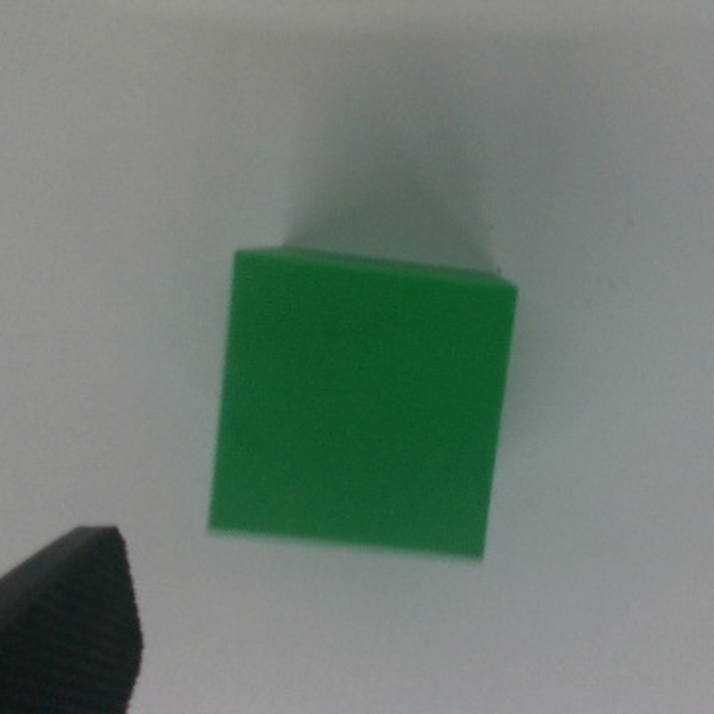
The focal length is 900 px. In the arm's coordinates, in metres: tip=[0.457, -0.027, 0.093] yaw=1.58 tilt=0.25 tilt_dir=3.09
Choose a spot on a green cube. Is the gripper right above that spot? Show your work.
Green cube: at (361, 403)
Where the gripper would land: (469, 490)
Error right in the image ≈ -0.018 m
Error up in the image ≈ 0.016 m
Image right, in the arm's axes = (cos(yaw), sin(yaw)) = (cos(1.58), sin(1.58)) = (-0.009, 1.000)
Image up, in the arm's axes = (-sin(yaw), cos(yaw)) = (-1.000, -0.009)
Move = error right * image right + error up * image up = -0.018 * (-0.009, 1.000) + 0.016 * (-1.000, -0.009) = (-0.016, -0.018) m
New position = tip + move = (0.457, -0.027) + (-0.016, -0.018) = (0.441, -0.045) m
Distance to move = sqrt((-0.016)^2 + (-0.018)^2) = 0.024 m
Lined up (within 0.02 m)? 0.024 >= 0.02, so no
